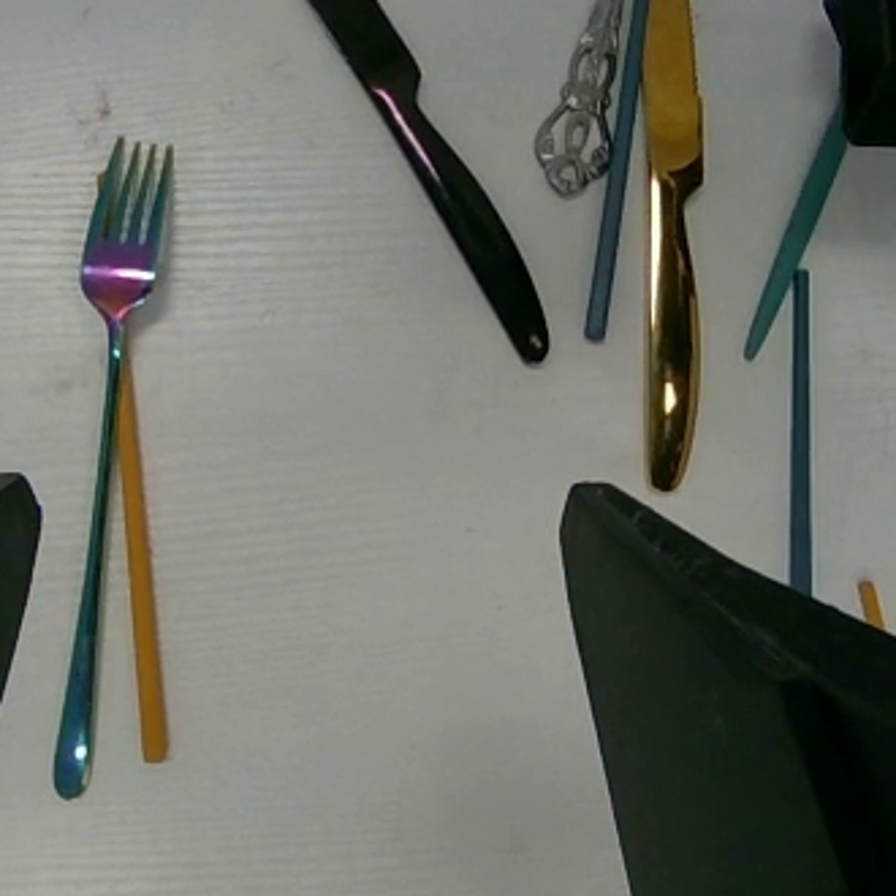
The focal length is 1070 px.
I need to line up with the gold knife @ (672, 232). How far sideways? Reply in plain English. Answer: Close to 11.5 centimeters right.
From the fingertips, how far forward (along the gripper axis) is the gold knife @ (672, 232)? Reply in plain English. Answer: Approximately 17.9 centimeters.
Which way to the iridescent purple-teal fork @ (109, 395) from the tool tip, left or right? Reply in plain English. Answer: Left, I think.
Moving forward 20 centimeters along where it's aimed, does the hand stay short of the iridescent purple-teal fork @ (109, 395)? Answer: nope
